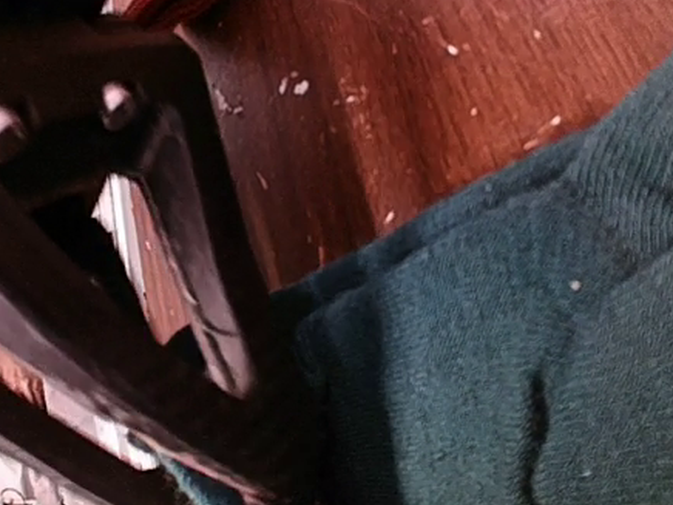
Question: To slide the teal cloth near 533,365 toward the centre of the photo, which side of it should you push on, right or left?
Answer: Right.

Question: Would taping a card over the left half of the image leave the teal cloth near 533,365 mostly uncovered?
Answer: Yes.

